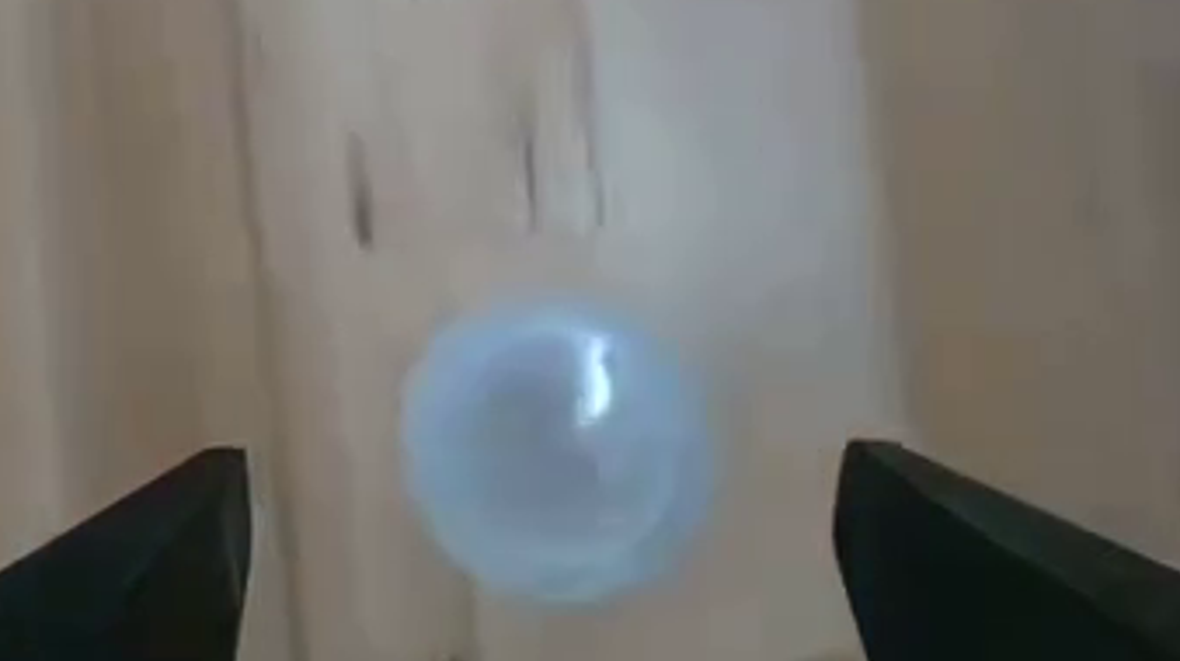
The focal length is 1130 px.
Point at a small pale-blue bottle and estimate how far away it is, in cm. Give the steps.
Location: (558, 450)
Edge pixels: (405, 454), (715, 454)
Apparent size = 715 − 405 = 310 px
True size ≈ 4.8 cm
Depth = focal length × true size / apparent size = 1130 × 4.8 / 310 = 17.5 cm
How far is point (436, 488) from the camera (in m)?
0.17
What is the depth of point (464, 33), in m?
0.17
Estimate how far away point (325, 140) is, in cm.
17.3
